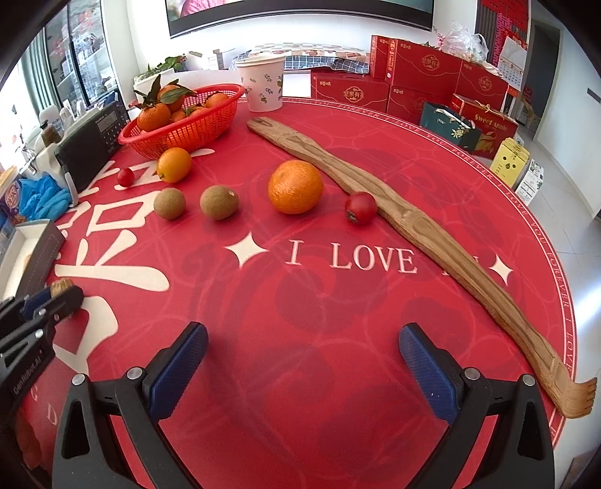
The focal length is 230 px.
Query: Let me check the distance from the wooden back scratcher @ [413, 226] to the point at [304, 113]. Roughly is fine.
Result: 23 centimetres
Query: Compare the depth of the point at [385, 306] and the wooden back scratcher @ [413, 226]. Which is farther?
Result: The wooden back scratcher @ [413, 226]
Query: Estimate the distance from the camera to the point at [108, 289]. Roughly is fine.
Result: 13 centimetres
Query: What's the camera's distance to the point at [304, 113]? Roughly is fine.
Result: 27 centimetres
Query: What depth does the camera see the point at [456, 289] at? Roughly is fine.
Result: 12 centimetres
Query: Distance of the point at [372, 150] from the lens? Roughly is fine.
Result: 21 centimetres
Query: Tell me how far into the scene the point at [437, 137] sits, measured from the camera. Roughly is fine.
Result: 25 centimetres
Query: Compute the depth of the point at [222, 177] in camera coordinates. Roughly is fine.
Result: 19 centimetres
